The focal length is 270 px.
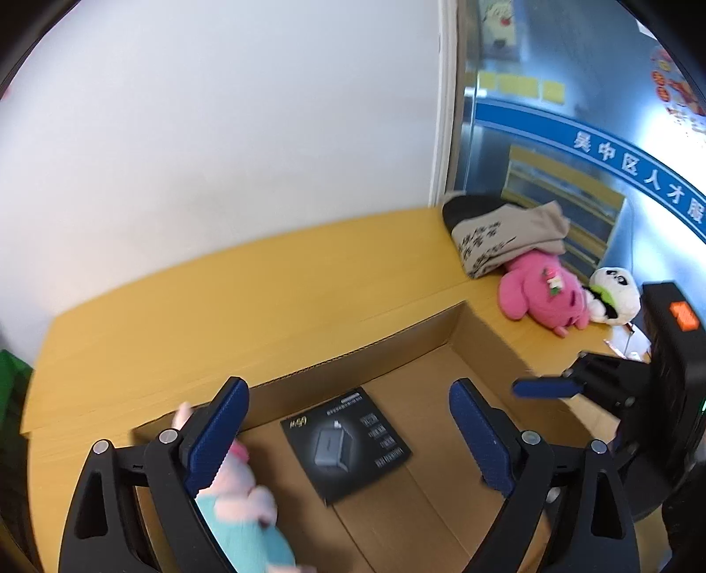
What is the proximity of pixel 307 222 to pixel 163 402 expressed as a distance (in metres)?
0.60

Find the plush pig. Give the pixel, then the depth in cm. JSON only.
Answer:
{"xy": [238, 520], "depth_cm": 14.1}

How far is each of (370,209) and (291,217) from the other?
0.853 feet

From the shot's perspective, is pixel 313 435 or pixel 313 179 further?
pixel 313 179

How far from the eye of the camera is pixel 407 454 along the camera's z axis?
23.8 centimetres

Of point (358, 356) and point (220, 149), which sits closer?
point (358, 356)

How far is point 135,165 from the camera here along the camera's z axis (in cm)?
41.1

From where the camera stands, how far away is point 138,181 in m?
0.44

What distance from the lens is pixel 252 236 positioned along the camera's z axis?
68.6 centimetres

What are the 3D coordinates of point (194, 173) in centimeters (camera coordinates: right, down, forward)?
(-36.3, -30.6, 50.8)

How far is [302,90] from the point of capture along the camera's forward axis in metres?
0.51

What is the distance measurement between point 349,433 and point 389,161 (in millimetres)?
766

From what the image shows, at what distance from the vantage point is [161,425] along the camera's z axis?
21.2cm

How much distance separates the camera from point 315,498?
0.764 feet

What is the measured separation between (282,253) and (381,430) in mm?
493

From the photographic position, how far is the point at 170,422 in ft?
0.71

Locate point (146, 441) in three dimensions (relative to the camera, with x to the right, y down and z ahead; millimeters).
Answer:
(-218, 148, 201)

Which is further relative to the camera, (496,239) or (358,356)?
(496,239)
